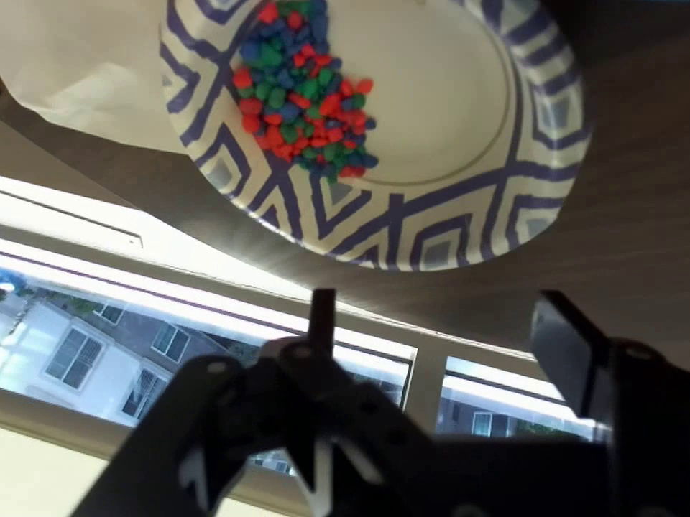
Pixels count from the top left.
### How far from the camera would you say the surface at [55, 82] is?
From the lens, the surface at [55, 82] is about 23.4 centimeters away.

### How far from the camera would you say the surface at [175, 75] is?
From the lens, the surface at [175, 75] is about 18.7 centimeters away.

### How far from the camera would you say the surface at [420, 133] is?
From the lens, the surface at [420, 133] is about 22.2 centimeters away.

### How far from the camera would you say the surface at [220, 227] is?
From the lens, the surface at [220, 227] is about 32.6 centimeters away.

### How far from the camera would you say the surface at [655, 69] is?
From the lens, the surface at [655, 69] is about 17.5 centimeters away.

